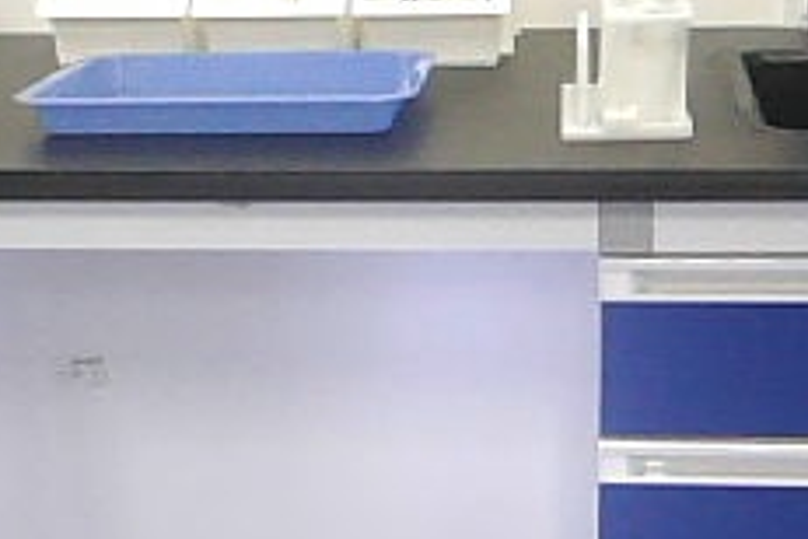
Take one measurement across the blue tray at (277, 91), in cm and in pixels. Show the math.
Physical size: about 33.1 cm
Edge pixels: (19, 94), (421, 90)
Size in the image = sqrt((421 - 19)^2 + (94 - 90)^2) = 402 px
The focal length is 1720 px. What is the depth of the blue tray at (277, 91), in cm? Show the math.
Depth = focal length * physical size / size in the image = 1720 * 33.1 / 402 = 141.6 cm
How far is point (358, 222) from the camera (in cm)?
128.8
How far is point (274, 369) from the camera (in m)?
1.732
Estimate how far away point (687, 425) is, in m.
1.324
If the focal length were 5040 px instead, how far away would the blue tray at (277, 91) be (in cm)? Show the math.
Depth = focal length * physical size / size in the image = 5040 * 33.1 / 402 = 415.0 cm
